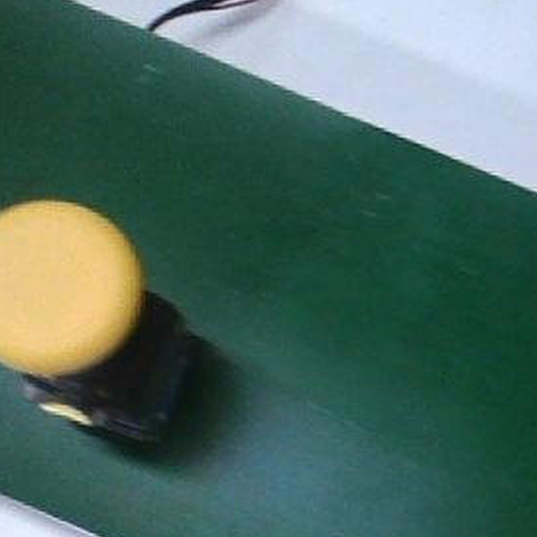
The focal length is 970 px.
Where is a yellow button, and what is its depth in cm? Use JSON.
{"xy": [48, 278], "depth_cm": 20.9}
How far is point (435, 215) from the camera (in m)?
0.29
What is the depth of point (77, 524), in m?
0.27
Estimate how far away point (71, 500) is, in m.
0.27
